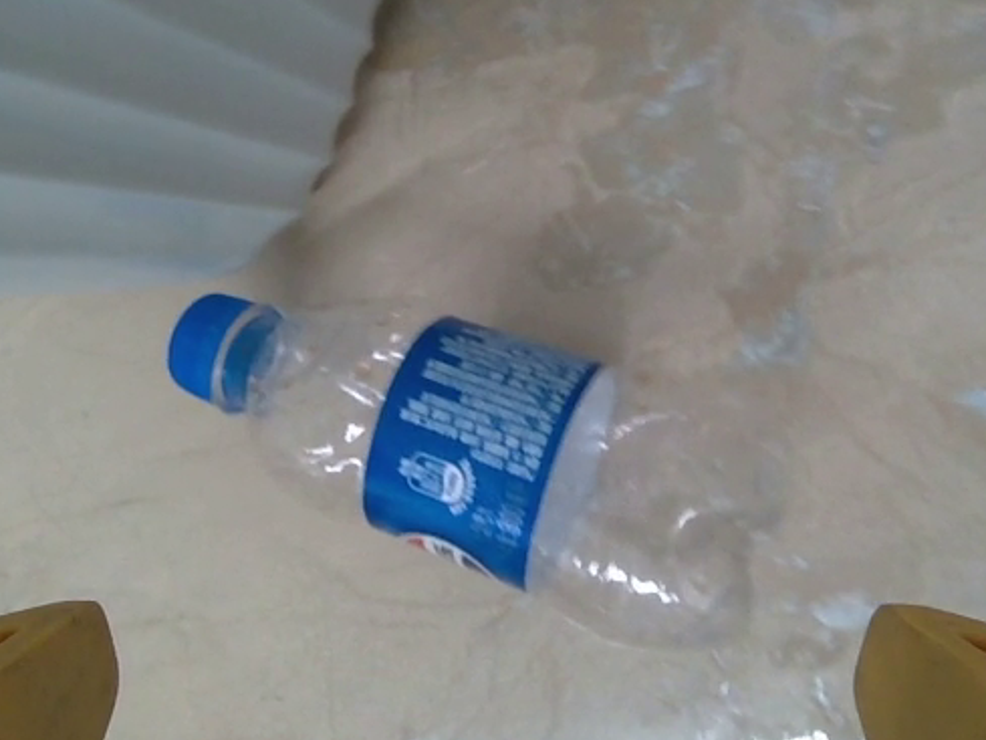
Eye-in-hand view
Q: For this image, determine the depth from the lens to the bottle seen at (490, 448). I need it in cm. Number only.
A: 16.8
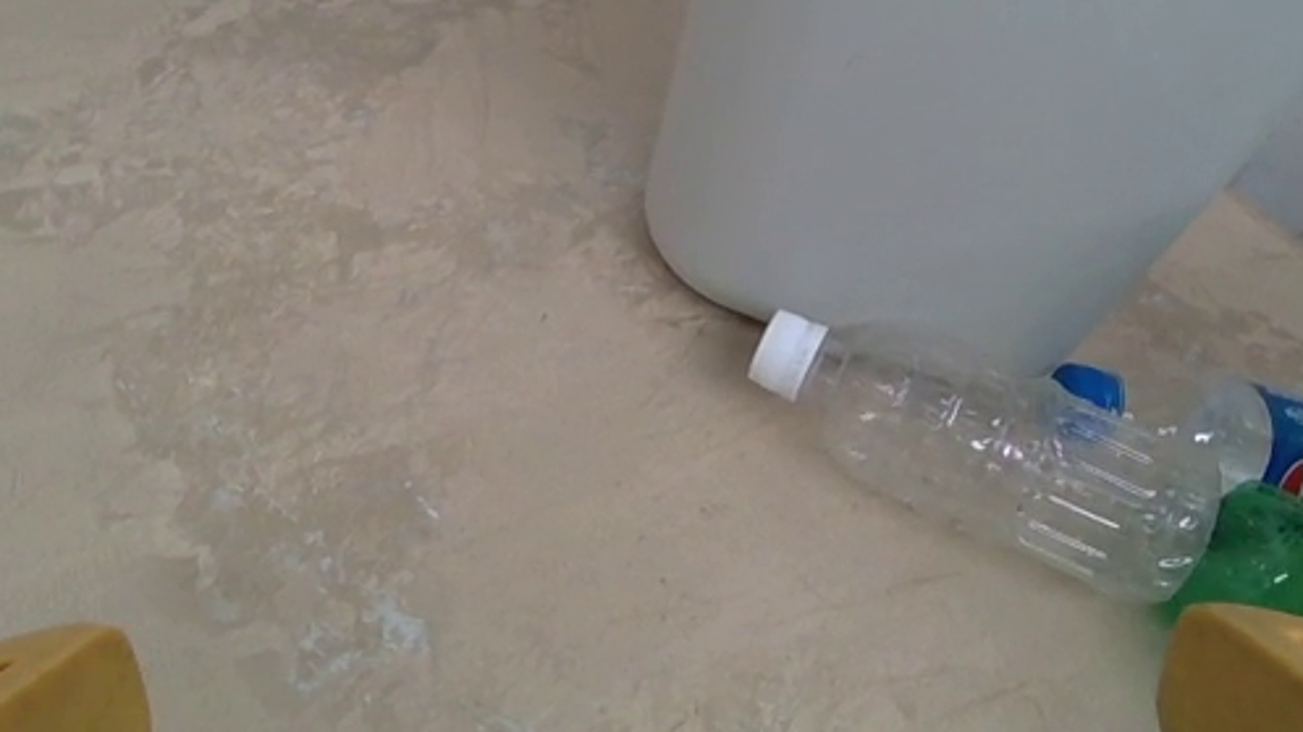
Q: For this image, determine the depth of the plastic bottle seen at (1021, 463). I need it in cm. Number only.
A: 36.0
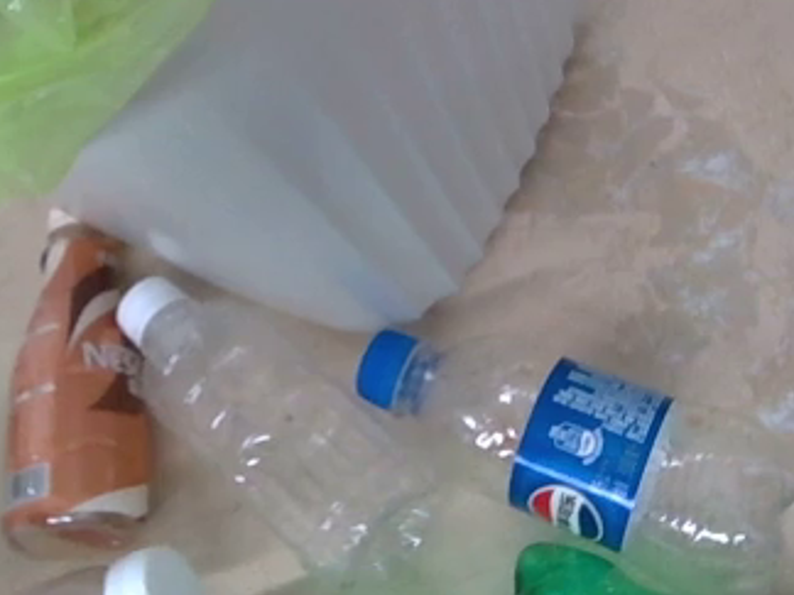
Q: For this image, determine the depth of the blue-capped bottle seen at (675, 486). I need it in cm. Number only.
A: 31.2
